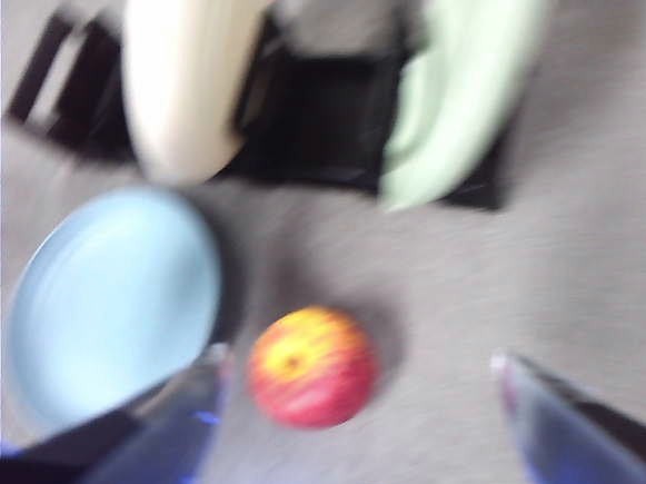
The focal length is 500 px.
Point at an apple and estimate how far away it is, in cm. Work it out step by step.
Position in the image: (312, 368)
Edges: (254, 399), (368, 341)
Size in the image = √((368 − 254)² + (399 − 341)²) = 128 px
Actual size ≈ 7.4 cm
Distance = focal length × actual size / size in the image = 500 × 7.4 / 128 = 28.9 cm
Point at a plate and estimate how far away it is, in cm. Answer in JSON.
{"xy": [112, 302], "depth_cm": 41.3}
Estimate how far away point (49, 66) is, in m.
0.436
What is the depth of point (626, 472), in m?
0.077
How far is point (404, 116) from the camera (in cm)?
36.1
